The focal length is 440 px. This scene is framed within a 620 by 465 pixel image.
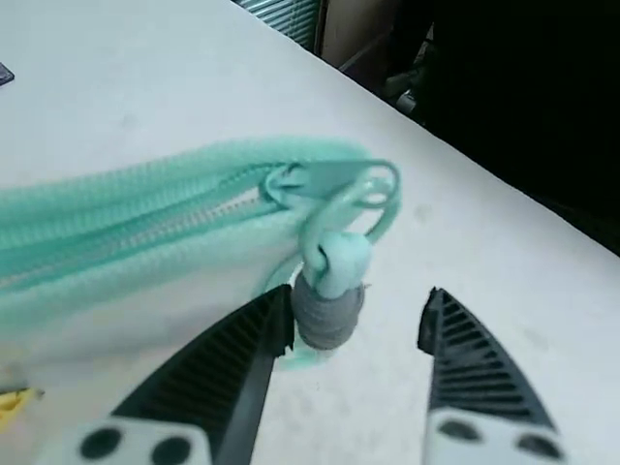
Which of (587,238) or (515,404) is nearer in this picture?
(515,404)

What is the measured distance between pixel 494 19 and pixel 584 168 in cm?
17.9

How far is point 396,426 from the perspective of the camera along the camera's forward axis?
27.6cm

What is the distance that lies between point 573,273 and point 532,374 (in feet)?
0.392

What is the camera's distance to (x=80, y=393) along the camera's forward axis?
9.67 inches

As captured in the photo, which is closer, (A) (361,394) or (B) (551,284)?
(A) (361,394)

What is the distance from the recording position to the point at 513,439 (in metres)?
0.077

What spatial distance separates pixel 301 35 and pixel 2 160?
0.974m

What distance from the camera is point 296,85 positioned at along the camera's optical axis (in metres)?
0.454

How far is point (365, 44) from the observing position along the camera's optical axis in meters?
1.375

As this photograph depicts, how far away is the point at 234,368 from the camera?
97 mm

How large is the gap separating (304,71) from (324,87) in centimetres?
3.1

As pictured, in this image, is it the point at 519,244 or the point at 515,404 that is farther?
the point at 519,244

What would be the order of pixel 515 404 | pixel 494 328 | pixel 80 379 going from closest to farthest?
pixel 515 404 → pixel 80 379 → pixel 494 328

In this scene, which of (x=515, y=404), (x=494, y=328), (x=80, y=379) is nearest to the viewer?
(x=515, y=404)

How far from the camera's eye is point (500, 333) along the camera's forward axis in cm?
33.5

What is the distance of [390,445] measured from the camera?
0.882ft

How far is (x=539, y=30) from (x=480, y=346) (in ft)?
1.246

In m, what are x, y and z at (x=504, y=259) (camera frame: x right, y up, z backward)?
(0.159, -0.023, -0.379)

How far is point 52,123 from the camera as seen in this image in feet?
1.155

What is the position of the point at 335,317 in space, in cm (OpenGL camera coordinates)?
(0.4, -2.4, -12.4)

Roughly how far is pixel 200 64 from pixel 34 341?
0.299m

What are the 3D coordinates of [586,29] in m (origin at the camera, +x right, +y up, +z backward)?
(0.221, 0.169, -0.362)
